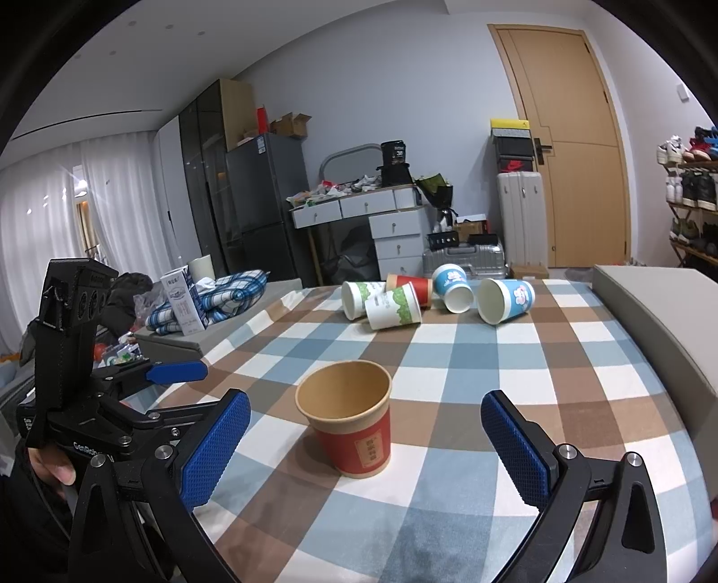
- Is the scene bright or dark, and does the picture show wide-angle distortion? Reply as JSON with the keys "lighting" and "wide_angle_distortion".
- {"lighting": "bright", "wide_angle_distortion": true}
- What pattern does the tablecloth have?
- It has a checked pattern in brown, blue and white.
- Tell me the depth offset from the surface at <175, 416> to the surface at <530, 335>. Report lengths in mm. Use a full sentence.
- From the camera, the surface at <530, 335> is more distant than the surface at <175, 416> by 237 mm.
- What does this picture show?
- A gripper with blue pads reaches toward a paper cup on a cloth-covered table, with more cups lying farther back and a furnished room behind.
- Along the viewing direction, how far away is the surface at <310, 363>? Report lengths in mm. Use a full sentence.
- Relative to the camera, the surface at <310, 363> sits at a depth of 396 mm.
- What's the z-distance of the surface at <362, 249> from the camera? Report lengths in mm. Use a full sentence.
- In camera coordinates, the surface at <362, 249> has a depth of 2084 mm.
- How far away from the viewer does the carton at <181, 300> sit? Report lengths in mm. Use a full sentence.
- The carton at <181, 300> sits 444 mm from the camera.
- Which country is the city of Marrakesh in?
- Morocco
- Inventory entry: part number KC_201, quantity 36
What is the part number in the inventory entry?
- KC_201
